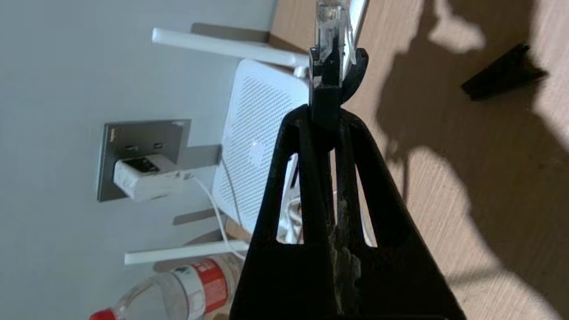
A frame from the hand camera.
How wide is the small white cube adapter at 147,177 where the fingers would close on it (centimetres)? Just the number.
4.8

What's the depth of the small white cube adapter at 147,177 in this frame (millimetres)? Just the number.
426

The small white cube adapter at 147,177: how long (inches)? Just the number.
2.8

